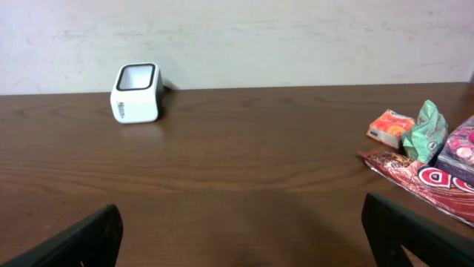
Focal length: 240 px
The gap between the jaw tips and the orange snack packet at <392, 123> is about 15.6 inches.
Measured sideways from the fingers, the position of the green packet at <424, 139> is 10.3 inches right.
The lateral move that lines the hand up with the long red wrapper at <445, 191> is 9.8 inches right.
